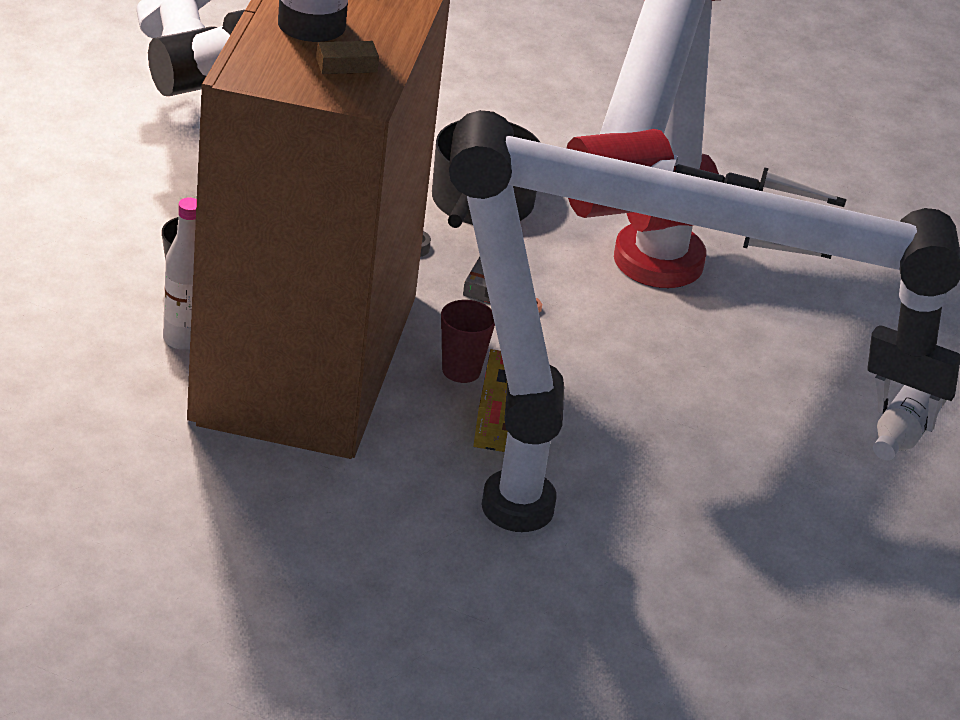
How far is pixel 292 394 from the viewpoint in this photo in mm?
3154

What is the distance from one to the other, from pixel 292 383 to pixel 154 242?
51.4 cm

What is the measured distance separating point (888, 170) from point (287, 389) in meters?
1.28

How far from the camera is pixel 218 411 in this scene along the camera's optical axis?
3.20 meters

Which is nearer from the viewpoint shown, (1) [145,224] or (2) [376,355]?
(2) [376,355]

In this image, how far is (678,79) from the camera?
3.25 metres

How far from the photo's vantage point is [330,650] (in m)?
2.91

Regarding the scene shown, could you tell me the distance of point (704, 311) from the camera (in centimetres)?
356.3

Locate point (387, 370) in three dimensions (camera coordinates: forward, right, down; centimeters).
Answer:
(336.1, -13.2, 1.5)

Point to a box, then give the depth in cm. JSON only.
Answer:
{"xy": [347, 57], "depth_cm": 293.8}

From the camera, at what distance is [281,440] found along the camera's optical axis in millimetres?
3205

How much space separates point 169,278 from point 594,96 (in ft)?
3.37

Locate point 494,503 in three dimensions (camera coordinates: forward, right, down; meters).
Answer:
(3.110, 0.019, 0.190)

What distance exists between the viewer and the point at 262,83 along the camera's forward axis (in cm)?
291.2

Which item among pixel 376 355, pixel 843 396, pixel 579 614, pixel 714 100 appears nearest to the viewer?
pixel 579 614

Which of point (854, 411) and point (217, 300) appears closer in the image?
point (217, 300)

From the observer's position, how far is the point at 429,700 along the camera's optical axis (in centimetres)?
286.1

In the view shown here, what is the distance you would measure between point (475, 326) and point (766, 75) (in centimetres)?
103.5
